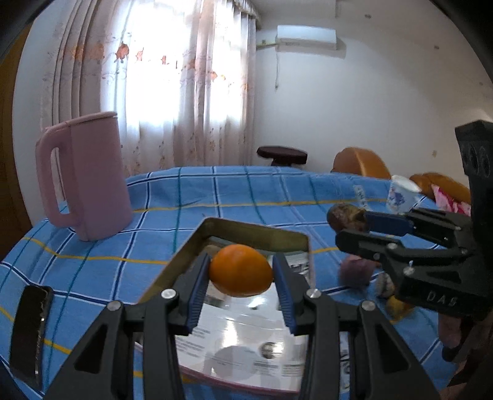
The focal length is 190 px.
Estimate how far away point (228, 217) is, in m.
0.357
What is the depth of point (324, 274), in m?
0.232
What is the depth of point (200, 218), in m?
0.350
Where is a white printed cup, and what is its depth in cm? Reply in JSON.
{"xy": [400, 195], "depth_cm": 37.6}
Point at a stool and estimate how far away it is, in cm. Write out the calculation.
Position in the image: (282, 155)
Edge pixels: (257, 155), (307, 157)
Span in the image = sqrt((307 - 257)^2 + (157 - 155)^2) = 50 px
Actual span ≈ 57.3 cm
Depth = focal length * actual span / span in the image = 190 * 57.3 / 50 = 217.7 cm
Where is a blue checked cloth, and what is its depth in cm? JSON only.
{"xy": [240, 191], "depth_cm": 40.9}
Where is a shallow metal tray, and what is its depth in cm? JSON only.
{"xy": [255, 232], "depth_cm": 25.9}
